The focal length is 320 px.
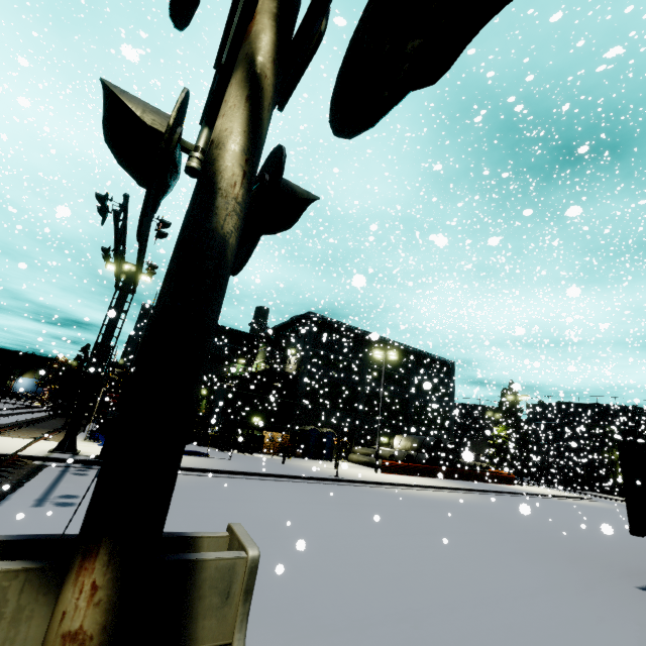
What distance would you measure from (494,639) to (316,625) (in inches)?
109

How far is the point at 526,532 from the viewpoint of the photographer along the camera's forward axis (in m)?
13.1

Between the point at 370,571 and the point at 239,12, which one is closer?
the point at 239,12

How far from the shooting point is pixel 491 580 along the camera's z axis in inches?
287

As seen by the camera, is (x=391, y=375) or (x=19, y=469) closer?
(x=19, y=469)

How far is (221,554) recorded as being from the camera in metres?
0.91

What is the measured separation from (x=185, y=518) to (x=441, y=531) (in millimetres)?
8414

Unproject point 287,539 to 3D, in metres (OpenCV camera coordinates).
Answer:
(-0.89, 5.37, 8.01)

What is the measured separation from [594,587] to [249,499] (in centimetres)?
999

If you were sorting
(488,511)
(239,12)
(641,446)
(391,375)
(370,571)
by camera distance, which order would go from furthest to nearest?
1. (391,375)
2. (488,511)
3. (641,446)
4. (370,571)
5. (239,12)

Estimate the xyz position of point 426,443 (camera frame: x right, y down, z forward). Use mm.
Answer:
(10811, 12604, 33750)

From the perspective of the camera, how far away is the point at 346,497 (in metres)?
14.9

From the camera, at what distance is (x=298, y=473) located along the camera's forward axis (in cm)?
1822

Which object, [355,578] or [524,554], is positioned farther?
[524,554]

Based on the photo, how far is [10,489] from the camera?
8633 millimetres

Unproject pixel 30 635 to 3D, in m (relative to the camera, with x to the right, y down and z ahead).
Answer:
(-0.61, 0.66, 0.68)

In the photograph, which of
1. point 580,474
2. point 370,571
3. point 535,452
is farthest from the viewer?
point 535,452

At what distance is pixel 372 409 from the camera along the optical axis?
38.2m

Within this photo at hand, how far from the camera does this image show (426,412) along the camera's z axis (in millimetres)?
42688

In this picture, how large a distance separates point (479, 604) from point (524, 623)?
726 mm

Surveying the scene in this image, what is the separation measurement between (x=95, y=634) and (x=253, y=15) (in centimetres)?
196

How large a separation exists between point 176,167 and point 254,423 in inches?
1153

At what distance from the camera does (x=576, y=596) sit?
716 centimetres
